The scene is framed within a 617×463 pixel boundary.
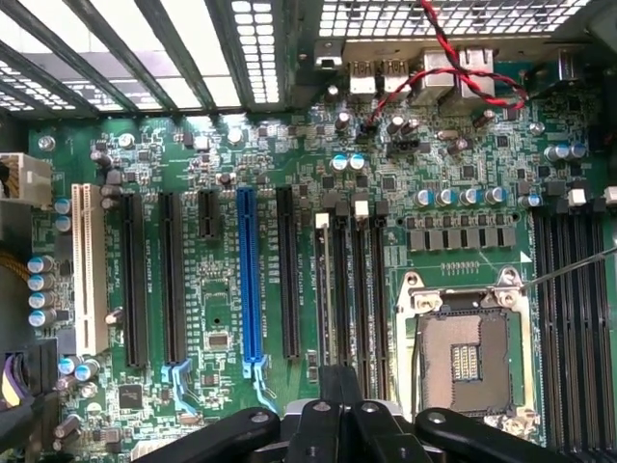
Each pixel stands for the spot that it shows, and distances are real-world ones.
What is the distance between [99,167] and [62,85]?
0.154 ft

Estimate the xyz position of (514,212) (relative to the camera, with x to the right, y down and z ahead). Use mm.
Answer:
(117, -13, 213)

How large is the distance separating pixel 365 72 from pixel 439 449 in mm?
170

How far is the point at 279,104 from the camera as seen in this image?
20.0cm

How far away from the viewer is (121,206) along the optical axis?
7.62 inches

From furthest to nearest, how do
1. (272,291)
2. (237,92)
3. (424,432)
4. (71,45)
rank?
1. (272,291)
2. (237,92)
3. (71,45)
4. (424,432)

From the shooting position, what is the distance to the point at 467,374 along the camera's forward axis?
209 millimetres

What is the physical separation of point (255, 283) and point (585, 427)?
20.1 cm

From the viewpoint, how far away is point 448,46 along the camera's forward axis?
0.338 ft

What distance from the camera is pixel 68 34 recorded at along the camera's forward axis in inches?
5.11

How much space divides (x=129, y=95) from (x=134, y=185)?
46mm

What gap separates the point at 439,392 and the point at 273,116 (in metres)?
0.177

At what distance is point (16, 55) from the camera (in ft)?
0.458

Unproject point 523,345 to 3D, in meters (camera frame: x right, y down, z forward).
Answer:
(0.121, 0.061, 0.210)

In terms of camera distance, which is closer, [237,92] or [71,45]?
[71,45]

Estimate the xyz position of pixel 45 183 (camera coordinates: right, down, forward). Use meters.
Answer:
(-0.135, -0.027, 0.193)

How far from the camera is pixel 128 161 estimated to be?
204 mm

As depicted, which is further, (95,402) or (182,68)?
(95,402)

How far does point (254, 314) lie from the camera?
0.635 feet

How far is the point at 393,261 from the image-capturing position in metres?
0.209

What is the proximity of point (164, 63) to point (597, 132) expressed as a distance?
23.4 centimetres

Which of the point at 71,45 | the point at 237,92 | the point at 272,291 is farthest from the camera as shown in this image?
the point at 272,291

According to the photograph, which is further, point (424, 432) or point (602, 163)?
point (602, 163)
